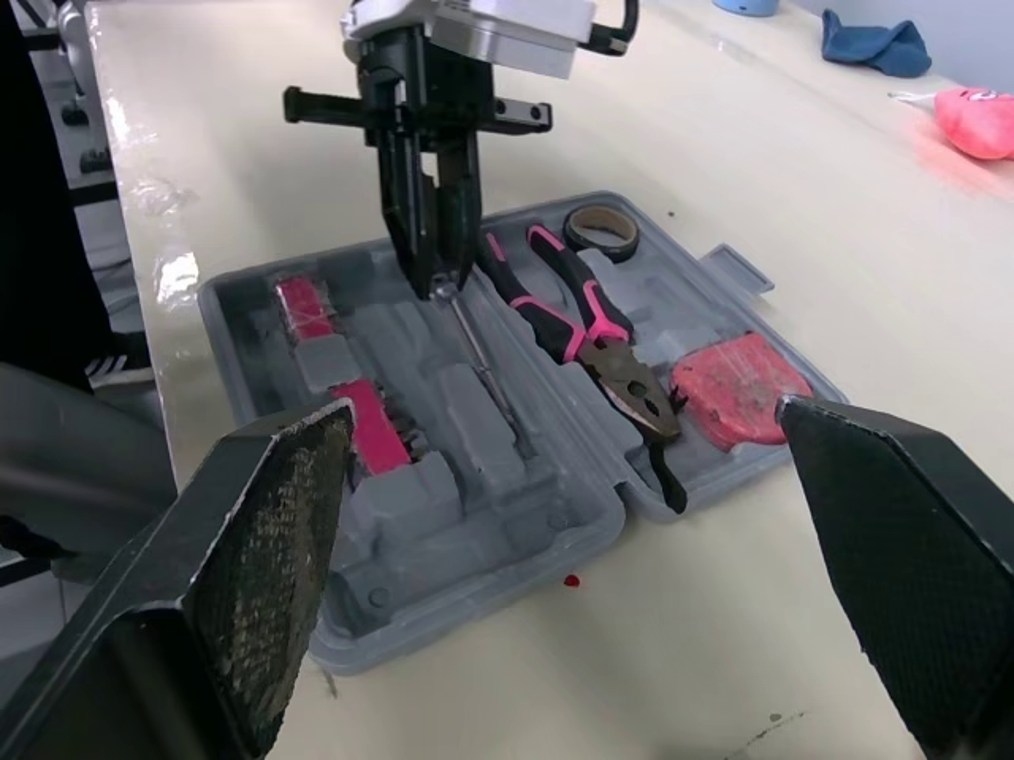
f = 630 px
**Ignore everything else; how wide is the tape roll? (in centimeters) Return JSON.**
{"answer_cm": 4.2}

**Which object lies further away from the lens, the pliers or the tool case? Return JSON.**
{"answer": "pliers"}

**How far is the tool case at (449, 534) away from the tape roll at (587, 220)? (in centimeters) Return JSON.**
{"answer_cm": 20.9}

